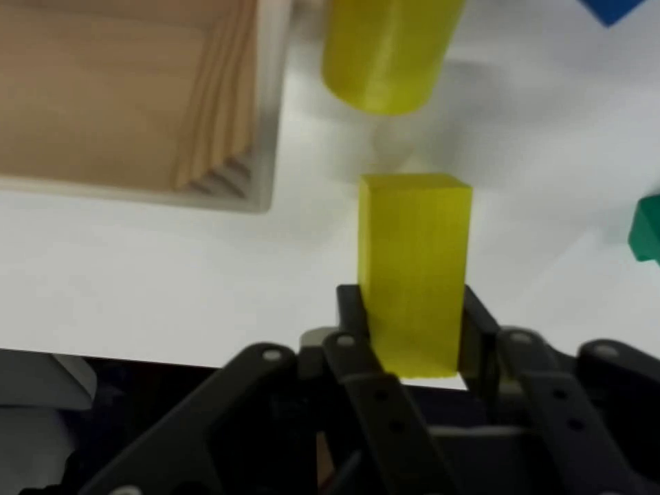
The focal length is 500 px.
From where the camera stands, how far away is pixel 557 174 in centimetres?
18.1

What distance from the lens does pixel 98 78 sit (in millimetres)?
110

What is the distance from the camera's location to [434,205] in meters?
0.135

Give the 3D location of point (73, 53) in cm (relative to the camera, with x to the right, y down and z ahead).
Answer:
(-5.9, -4.4, 11.4)

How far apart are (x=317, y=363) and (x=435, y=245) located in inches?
1.80

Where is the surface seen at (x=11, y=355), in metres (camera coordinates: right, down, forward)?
(-0.509, 0.173, 0.788)

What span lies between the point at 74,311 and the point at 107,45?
172 millimetres

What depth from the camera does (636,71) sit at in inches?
5.81

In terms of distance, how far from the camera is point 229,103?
0.090 m

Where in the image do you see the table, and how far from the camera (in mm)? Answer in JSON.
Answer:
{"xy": [111, 275], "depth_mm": 226}

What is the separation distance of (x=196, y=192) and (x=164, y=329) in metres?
0.195

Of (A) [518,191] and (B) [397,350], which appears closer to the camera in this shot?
(B) [397,350]

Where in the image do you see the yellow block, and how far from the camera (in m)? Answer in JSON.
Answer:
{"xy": [414, 248], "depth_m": 0.139}

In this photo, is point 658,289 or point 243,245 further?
point 658,289

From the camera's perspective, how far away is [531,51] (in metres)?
0.141

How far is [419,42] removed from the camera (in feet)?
0.360

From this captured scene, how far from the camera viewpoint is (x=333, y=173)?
17.8 centimetres

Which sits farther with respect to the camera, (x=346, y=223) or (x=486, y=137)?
(x=346, y=223)

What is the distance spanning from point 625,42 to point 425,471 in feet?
0.422
